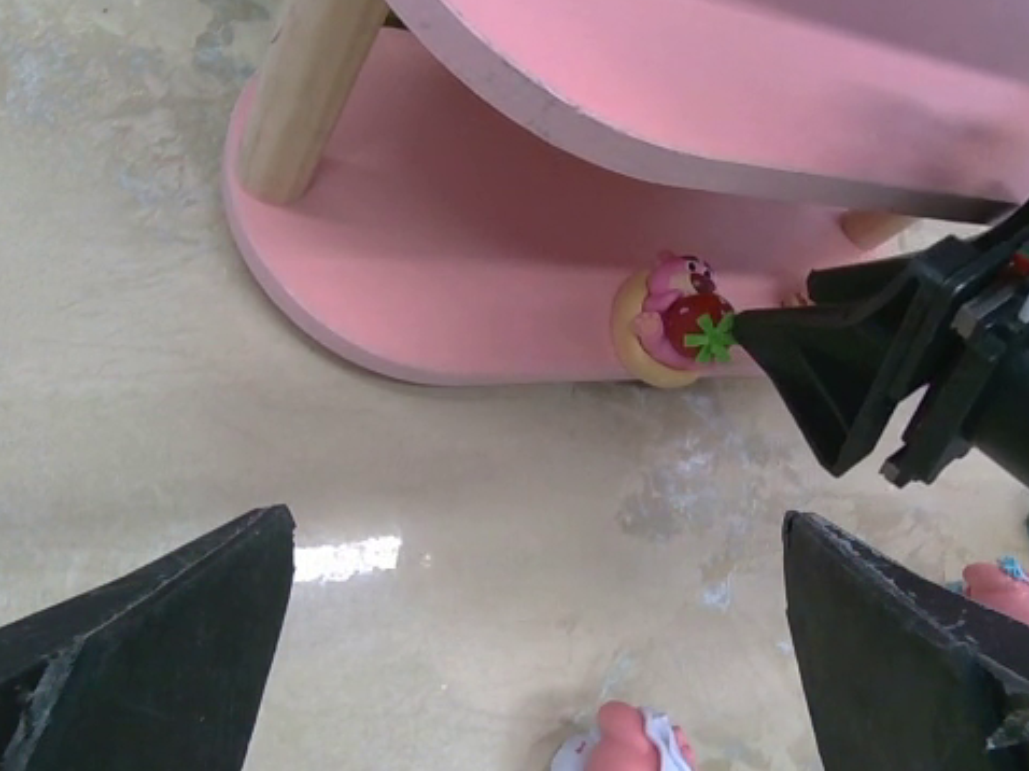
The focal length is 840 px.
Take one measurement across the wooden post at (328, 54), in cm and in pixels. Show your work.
Actual span: about 3.1 cm
Endpoints: (272, 37), (362, 65)
Span in the image = sqrt((362 - 272)^2 + (65 - 37)^2) = 94 px
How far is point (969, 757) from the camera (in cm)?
7.8
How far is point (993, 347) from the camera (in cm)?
24.3
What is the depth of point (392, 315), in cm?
34.7
